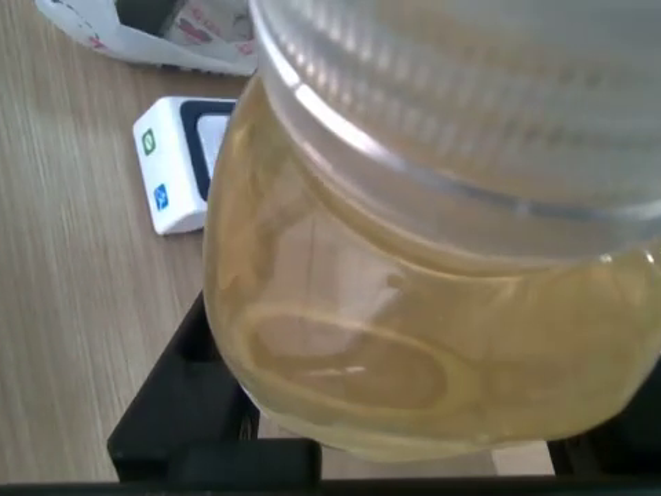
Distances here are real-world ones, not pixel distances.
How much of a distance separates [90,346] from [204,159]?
0.15 m

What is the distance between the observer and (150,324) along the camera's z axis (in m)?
0.33

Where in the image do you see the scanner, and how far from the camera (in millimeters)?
[187, 164], 317 millimeters

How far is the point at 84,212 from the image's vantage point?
31.8 cm

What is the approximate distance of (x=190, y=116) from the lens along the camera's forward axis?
32.6cm

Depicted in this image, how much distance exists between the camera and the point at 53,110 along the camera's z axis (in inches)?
12.58

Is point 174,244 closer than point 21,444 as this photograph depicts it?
No

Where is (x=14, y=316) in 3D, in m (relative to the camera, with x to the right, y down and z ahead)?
(-0.190, 0.041, 0.277)

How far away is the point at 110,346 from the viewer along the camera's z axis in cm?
30.9

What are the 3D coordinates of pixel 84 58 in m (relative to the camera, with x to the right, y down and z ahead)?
(-0.185, -0.143, 0.344)

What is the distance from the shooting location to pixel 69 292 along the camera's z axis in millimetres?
300

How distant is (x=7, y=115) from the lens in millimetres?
299

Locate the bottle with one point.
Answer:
(457,303)

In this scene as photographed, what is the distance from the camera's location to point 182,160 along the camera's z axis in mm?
316

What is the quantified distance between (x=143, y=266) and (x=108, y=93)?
5.41 inches

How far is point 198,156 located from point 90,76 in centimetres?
11.1

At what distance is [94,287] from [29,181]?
0.263ft
